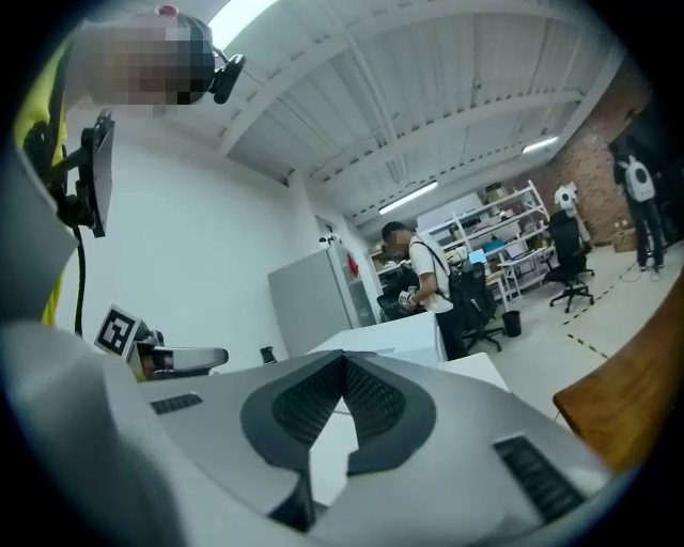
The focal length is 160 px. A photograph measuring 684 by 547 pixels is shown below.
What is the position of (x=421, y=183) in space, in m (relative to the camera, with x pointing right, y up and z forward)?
(1.658, 1.854, 2.999)

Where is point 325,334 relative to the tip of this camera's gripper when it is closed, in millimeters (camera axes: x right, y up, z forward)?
(-102, -336, 819)

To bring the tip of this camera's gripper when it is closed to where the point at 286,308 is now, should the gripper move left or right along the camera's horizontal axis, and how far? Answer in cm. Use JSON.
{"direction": "left", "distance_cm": 36.5}

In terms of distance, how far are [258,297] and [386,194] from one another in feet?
10.309

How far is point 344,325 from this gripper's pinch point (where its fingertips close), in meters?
0.832

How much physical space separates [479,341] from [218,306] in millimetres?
2587

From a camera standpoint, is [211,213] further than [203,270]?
Yes

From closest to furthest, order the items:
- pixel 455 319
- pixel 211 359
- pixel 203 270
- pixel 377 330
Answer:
1. pixel 211 359
2. pixel 377 330
3. pixel 203 270
4. pixel 455 319

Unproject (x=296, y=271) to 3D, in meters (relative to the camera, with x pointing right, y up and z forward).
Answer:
(-0.299, -0.011, 1.002)

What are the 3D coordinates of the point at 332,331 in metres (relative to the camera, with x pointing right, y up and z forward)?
(-0.063, -0.363, 0.914)

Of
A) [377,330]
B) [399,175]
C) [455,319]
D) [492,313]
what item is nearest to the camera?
[377,330]

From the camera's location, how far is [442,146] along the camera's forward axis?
202.8cm

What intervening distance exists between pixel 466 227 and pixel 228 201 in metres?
4.599

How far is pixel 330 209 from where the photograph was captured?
2.221 m

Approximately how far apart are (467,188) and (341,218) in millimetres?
3013

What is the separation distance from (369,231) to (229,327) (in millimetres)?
3539

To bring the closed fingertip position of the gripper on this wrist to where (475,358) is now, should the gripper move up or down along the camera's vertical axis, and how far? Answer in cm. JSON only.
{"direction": "down", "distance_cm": 30.0}

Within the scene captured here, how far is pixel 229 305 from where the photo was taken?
873 millimetres

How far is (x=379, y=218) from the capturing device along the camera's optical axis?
373.9 cm

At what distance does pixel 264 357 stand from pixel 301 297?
473mm

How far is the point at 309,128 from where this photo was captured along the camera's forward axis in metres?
1.371

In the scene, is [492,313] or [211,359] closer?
[211,359]

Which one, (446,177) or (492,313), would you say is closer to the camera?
(492,313)

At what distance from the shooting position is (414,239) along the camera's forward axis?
1130 millimetres

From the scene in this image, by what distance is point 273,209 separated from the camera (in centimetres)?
152.6

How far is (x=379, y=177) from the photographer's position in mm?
2563

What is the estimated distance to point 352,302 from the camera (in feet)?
2.888
